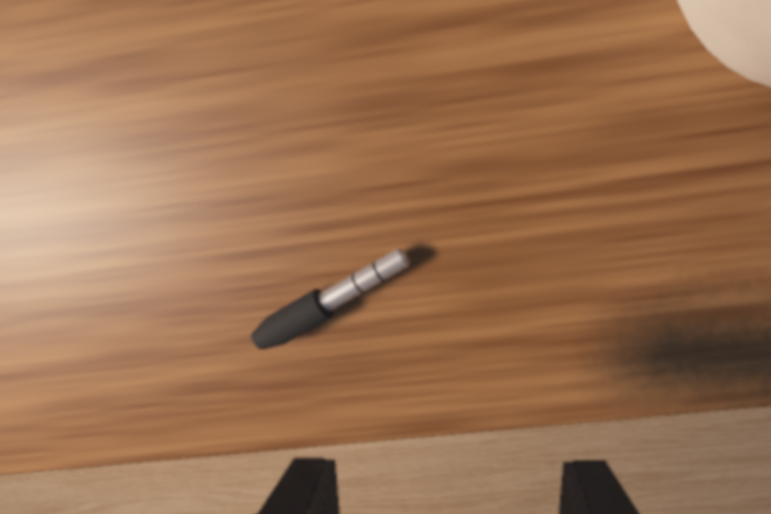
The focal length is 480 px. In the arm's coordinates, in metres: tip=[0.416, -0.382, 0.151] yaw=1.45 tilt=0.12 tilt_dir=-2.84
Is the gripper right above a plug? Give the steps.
Plug: pixel (324, 303)
Spot straight below the gripper: (458, 364)
Error right in the picture ~ -0.040 m
Error up in the picture ~ 0.022 m
Picture right, in the arm's axes = (cos(yaw), sin(yaw)) = (cos(1.45), sin(1.45)) = (0.121, 0.993)
Picture up, in the arm's axes = (-sin(yaw), cos(yaw)) = (-0.993, 0.121)
Move = error right * picture right + error up * picture up = -0.040 * (0.121, 0.993) + 0.022 * (-0.993, 0.121) = (-0.027, -0.037) m
Target = tip + move = (0.416, -0.382) + (-0.027, -0.037) = (0.389, -0.419) m
Distance to move = sqrt((-0.027)**2 + (-0.037)**2) = 0.046 m
Lined up (within 0.02 m)? 0.046 >= 0.02, so no
